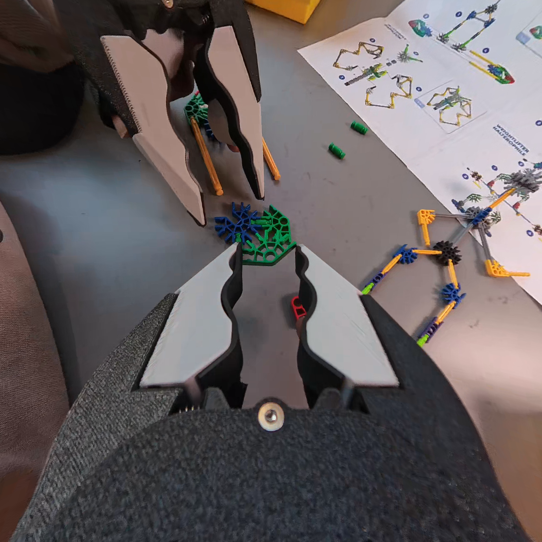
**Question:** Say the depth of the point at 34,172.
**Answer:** 18.9 centimetres

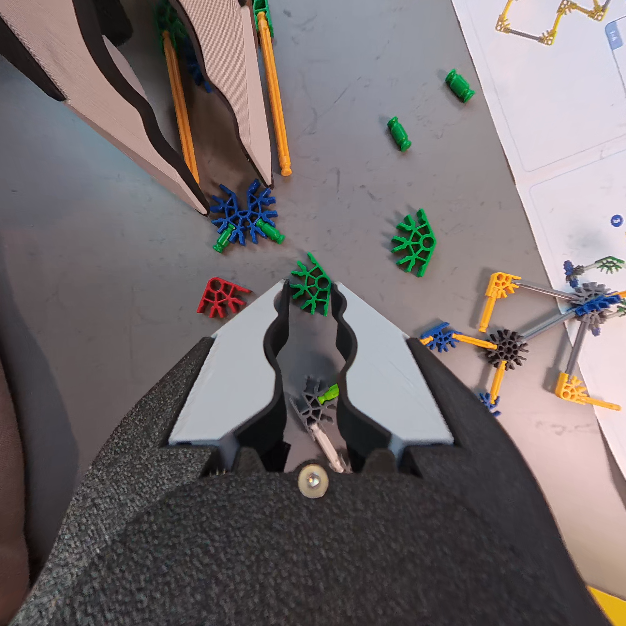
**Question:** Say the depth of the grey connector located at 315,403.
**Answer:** 15.7 centimetres

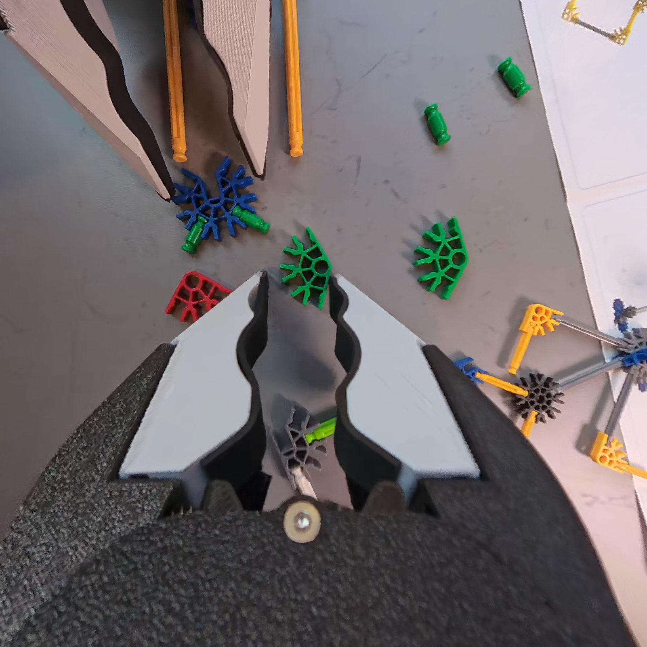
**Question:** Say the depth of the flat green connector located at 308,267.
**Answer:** 14.8 centimetres

